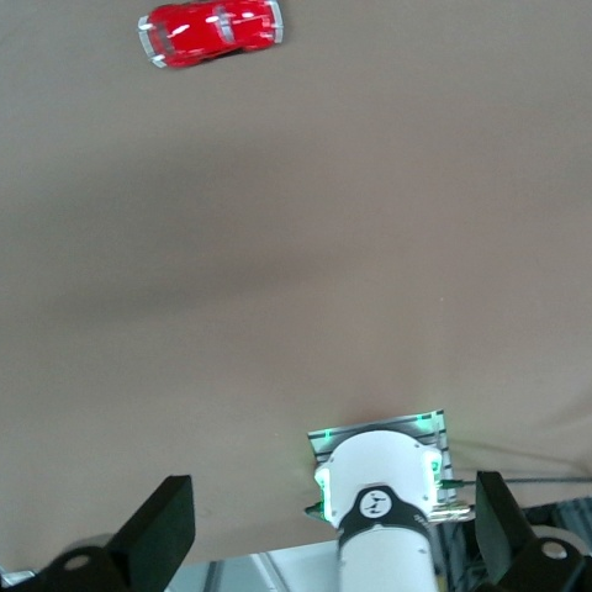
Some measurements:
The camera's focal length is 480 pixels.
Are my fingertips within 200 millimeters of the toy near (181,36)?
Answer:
nope
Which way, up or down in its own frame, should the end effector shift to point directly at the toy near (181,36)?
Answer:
up
